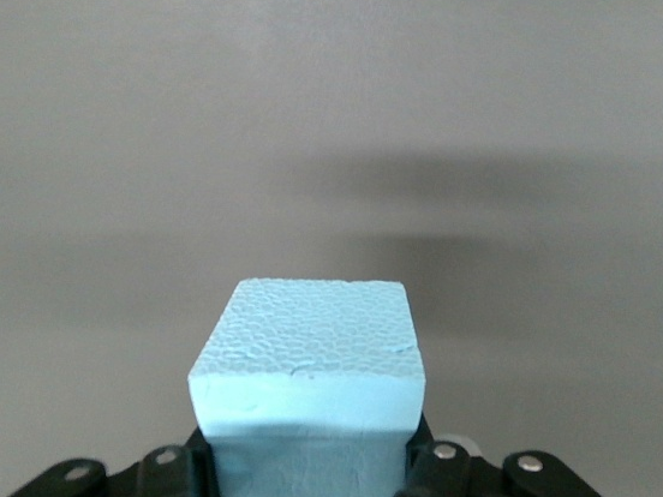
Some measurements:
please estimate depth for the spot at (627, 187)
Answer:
31.7 cm
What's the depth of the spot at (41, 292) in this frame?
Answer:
36.9 cm
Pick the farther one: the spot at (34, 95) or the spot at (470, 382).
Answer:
the spot at (470, 382)
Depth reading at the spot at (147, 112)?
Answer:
31.5 cm
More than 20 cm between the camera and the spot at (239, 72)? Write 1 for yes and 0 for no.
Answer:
1
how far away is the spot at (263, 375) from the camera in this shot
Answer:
11.0 cm
